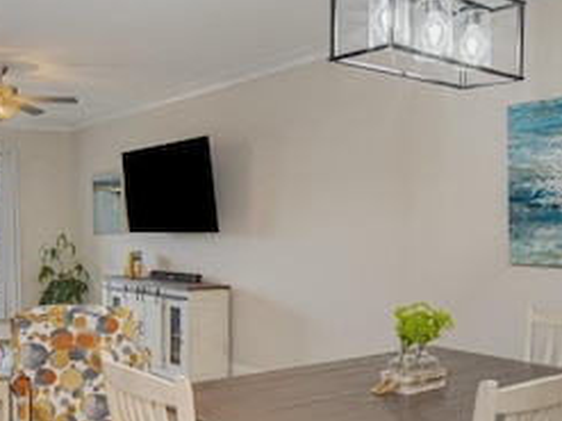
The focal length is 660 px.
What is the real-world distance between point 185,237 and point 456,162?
8.80 feet

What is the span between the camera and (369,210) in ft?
14.7

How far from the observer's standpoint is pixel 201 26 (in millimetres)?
4117

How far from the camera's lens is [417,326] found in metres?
2.50

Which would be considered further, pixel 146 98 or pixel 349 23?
pixel 146 98

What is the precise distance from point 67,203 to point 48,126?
0.94 m

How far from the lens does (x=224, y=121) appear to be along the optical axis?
552cm

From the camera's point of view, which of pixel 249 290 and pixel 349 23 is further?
pixel 249 290

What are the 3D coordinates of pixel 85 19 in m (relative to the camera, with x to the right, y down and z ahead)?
(-1.18, -1.14, 3.80)

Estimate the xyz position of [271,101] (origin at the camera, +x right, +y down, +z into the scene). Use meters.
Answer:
(-0.12, -0.82, 5.14)

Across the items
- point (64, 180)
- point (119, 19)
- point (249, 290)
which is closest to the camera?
point (119, 19)

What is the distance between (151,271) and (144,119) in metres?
1.51

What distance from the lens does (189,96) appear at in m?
5.85

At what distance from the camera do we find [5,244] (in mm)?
6888

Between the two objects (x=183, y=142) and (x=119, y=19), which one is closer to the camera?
(x=119, y=19)

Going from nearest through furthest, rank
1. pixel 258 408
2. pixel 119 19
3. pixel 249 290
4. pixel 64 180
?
pixel 258 408 < pixel 119 19 < pixel 249 290 < pixel 64 180

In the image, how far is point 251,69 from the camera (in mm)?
5204

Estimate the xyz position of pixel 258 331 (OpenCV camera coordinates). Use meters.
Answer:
(-0.22, 0.95, 5.20)

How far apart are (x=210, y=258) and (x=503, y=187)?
259cm

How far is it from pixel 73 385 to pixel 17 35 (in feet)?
7.35

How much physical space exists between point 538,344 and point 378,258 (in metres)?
1.15

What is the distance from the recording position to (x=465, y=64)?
7.46 ft

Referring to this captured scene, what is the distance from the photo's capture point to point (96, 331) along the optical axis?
3.36 metres
